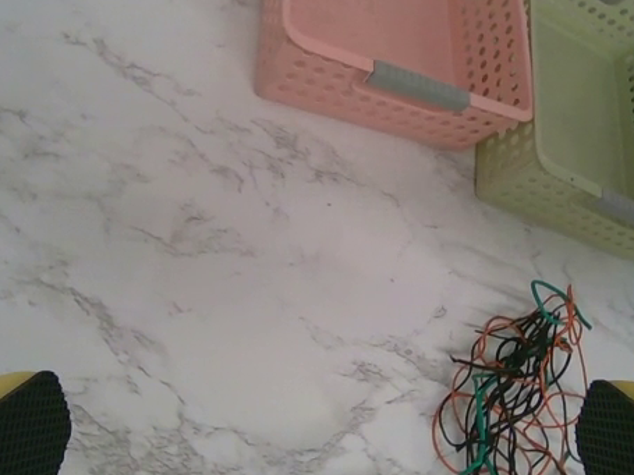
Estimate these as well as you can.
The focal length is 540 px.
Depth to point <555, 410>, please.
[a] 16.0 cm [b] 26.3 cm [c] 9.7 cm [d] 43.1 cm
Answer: [d] 43.1 cm
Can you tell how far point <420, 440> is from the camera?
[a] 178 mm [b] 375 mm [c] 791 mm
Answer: [b] 375 mm
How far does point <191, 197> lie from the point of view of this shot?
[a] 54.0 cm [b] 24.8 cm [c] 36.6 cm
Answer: [c] 36.6 cm
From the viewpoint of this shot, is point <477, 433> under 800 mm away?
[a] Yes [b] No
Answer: [a] Yes
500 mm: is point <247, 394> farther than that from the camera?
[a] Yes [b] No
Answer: [b] No
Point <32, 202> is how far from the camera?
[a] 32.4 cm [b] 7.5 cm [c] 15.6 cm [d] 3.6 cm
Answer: [a] 32.4 cm
